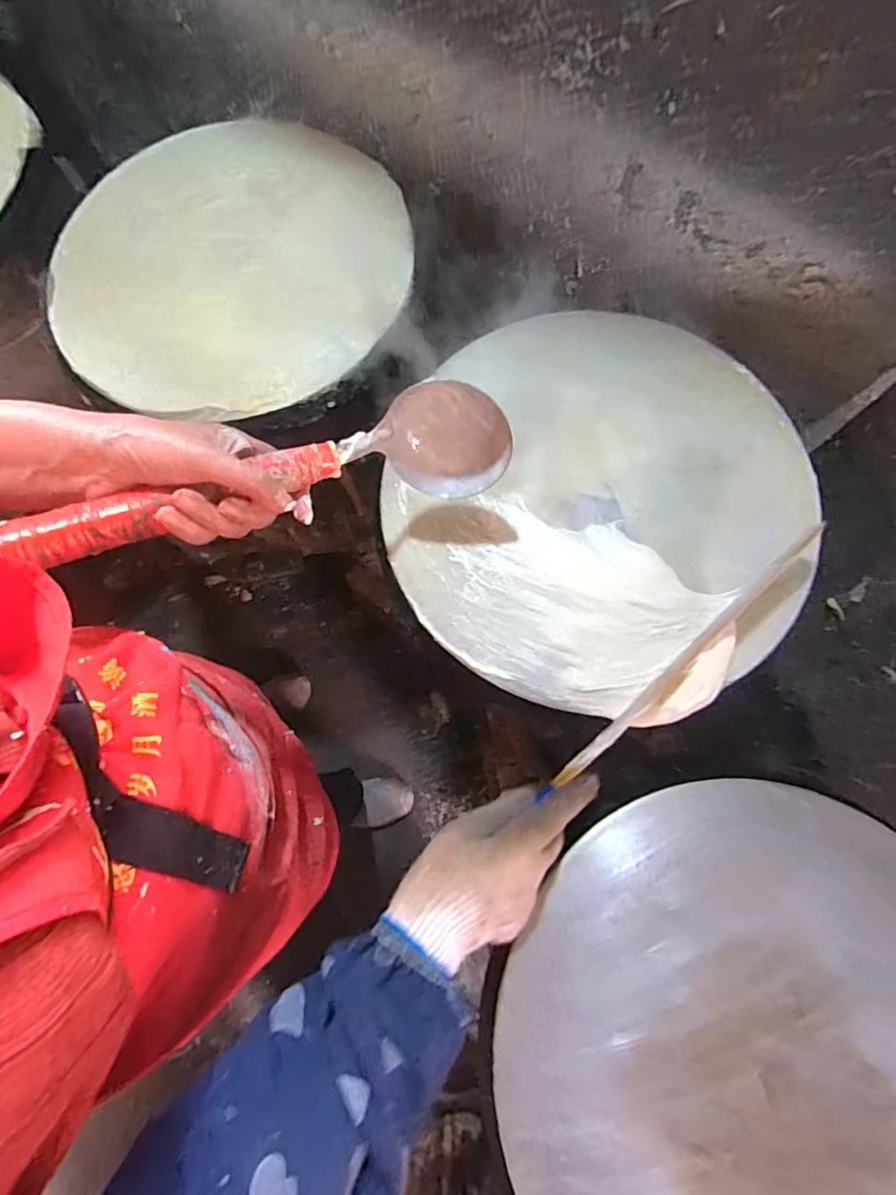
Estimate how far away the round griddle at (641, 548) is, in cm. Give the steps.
Endpoints: (380, 518), (822, 518)
Actual span ≈ 40.7 cm
Apparent span = 822 - 380 = 442 px
Focal length ≈ 570 px
Depth = focal length * actual span / apparent span = 570 * 40.7 / 442 = 52.5 cm
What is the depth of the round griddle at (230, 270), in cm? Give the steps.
Endpoints: (47, 270), (413, 270)
Actual span ≈ 39.4 cm
Apparent span = 413 - 47 = 366 px
Depth = focal length * actual span / apparent span = 570 * 39.4 / 366 = 61.4 cm
